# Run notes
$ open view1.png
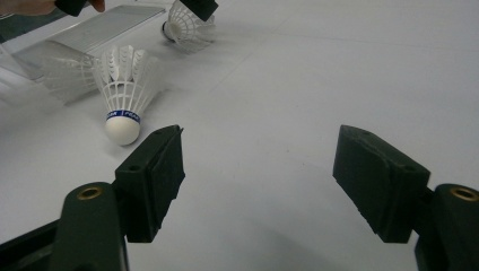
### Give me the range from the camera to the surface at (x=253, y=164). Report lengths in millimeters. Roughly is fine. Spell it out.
one hundred sixty-eight millimetres

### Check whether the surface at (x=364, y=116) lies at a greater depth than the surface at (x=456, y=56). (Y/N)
N

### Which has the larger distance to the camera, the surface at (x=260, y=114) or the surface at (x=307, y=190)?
the surface at (x=260, y=114)

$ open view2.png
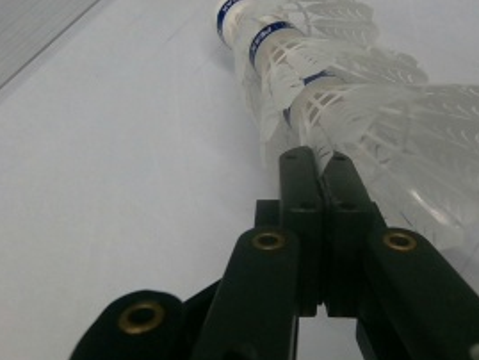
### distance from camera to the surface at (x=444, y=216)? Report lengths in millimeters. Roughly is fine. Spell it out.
one hundred twenty-two millimetres

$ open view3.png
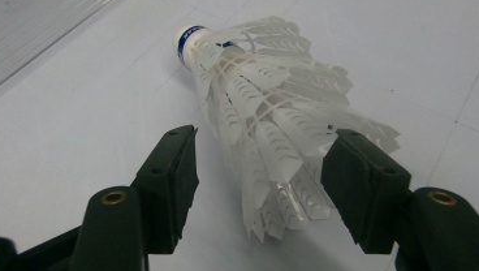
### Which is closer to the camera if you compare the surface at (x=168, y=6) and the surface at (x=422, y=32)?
the surface at (x=422, y=32)

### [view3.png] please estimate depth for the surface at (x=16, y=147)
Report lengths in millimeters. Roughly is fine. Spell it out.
one hundred sixty-three millimetres

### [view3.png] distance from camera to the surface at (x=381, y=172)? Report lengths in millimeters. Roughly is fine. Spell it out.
seventy-one millimetres

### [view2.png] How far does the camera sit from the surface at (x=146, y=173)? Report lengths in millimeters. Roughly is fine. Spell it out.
one hundred eighty-four millimetres

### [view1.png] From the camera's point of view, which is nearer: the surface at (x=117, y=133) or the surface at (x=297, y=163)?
the surface at (x=297, y=163)

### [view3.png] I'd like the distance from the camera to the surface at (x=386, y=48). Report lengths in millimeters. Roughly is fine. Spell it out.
one hundred seventy-six millimetres

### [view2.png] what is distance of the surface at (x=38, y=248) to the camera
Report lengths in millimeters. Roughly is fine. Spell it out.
one hundred eighty-three millimetres

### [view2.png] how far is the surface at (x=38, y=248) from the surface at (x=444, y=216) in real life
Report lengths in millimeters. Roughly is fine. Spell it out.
one hundred seventy millimetres

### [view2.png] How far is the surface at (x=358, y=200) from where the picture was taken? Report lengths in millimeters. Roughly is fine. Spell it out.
eighty-one millimetres

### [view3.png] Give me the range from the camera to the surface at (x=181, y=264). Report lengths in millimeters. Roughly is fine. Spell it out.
one hundred twenty-five millimetres

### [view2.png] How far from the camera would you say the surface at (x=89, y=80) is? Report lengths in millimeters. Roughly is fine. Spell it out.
two hundred twenty millimetres

